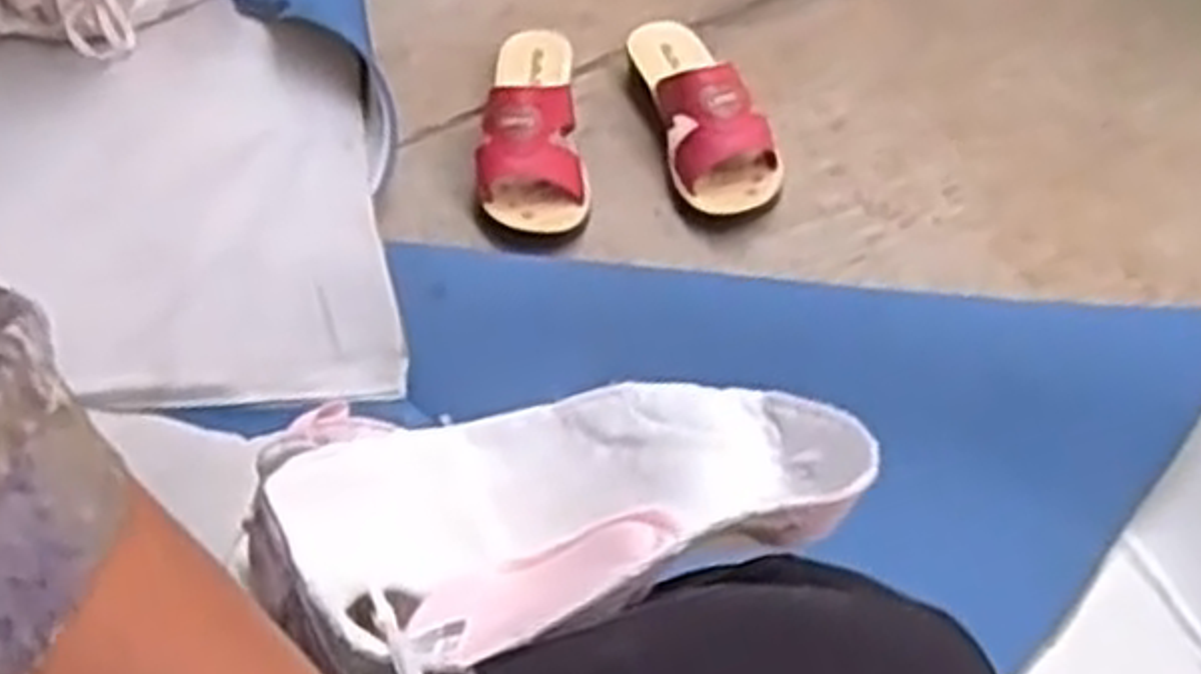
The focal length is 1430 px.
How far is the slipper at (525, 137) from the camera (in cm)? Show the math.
Edges: (531, 29), (531, 244)
Actual size parallel to the image plane: about 17.4 cm
Size in the image = 244 - 29 = 215 px
Distance from the camera = focal length * actual size / size in the image = 1430 * 17.4 / 215 = 115.7 cm
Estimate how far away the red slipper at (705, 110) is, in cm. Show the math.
Edges: (669, 20), (734, 224)
Actual size parallel to the image plane: about 17.5 cm
Size in the image = sqrt((734 - 669)^2 + (224 - 20)^2) = 214 px
Distance from the camera = focal length * actual size / size in the image = 1430 * 17.5 / 214 = 116.9 cm
